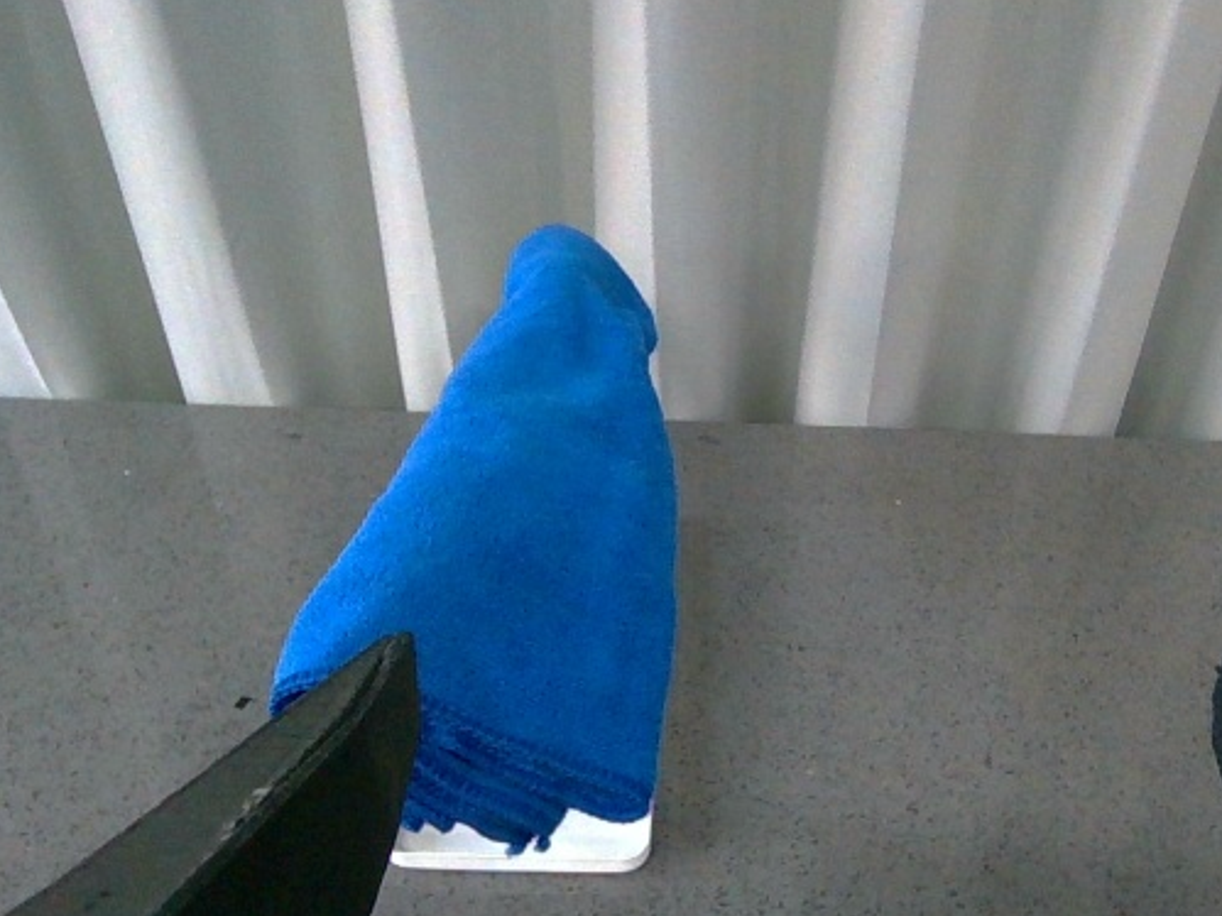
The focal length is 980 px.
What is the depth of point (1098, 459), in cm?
69.2
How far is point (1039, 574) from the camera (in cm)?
57.2
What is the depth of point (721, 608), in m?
0.532
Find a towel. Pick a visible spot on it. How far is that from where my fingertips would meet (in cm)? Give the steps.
Where the fingertips would meet: pixel (805, 676), depth ≈ 10.2 cm
Towel: pixel (515, 547), depth ≈ 32.0 cm
Forward = object depth - fingertip depth = 32.0 - 10.2 = 21.8 cm
Right of the fingertips ≈ -7.6 cm
Down from the fingertips ≈ 0.4 cm
Total distance = sqrt(forward^2 + right^2 + down^2) = sqrt(21.8^2 + (-7.6)^2 + 0.4^2) = 23.1 cm
